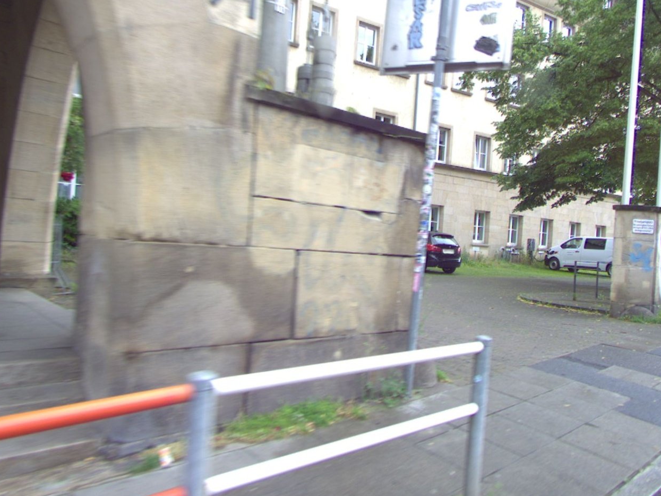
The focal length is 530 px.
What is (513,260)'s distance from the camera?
29478 mm

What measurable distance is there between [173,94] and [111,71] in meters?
0.35

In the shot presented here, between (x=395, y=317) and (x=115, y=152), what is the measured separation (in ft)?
19.7

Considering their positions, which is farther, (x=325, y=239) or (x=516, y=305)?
(x=516, y=305)

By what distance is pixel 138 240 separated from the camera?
2969 millimetres

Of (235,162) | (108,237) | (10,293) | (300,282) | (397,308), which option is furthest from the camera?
(397,308)

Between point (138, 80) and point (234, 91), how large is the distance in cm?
62

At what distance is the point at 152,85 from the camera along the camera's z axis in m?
2.95

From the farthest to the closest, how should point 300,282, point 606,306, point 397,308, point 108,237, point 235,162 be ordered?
1. point 606,306
2. point 397,308
3. point 300,282
4. point 235,162
5. point 108,237

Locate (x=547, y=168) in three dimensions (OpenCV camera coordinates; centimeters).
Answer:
(717, -256, 1775)

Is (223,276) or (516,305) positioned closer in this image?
(223,276)

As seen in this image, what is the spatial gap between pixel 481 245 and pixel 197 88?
27.0 metres

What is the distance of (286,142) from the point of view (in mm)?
3612

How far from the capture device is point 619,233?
935 centimetres

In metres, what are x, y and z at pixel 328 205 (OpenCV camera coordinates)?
(-0.02, -0.31, 3.89)

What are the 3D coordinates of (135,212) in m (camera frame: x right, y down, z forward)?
(-1.12, -0.19, 2.96)

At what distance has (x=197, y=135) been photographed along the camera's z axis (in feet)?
10.3

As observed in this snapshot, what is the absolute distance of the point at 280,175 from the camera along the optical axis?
3.60 metres

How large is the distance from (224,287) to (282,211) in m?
0.65

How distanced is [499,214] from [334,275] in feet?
88.6

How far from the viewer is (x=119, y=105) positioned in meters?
2.89

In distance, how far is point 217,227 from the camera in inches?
130

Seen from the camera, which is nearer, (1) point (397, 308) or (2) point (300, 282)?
(2) point (300, 282)
